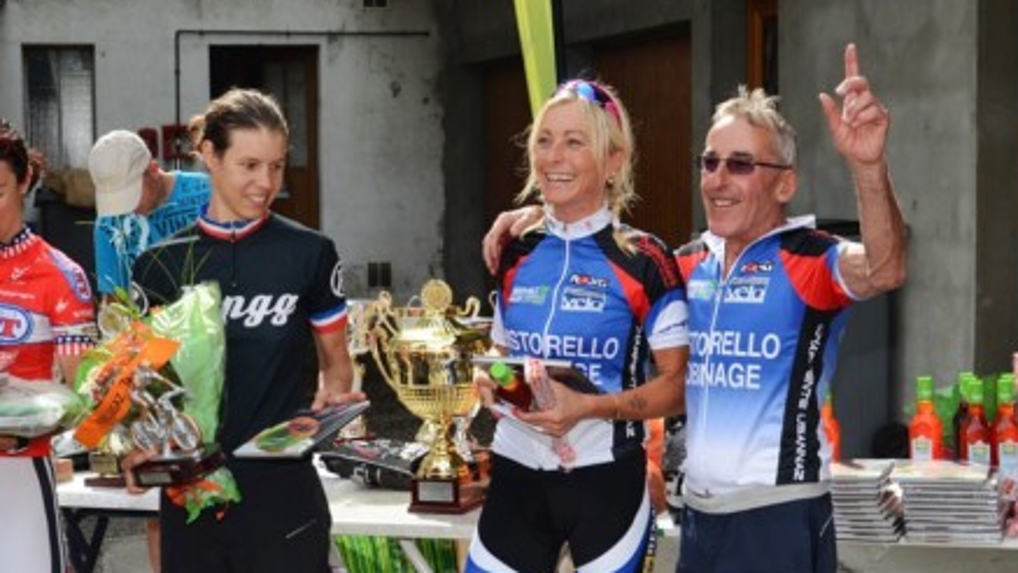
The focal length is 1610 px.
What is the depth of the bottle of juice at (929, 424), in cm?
462.5
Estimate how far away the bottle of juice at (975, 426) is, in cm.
462.9
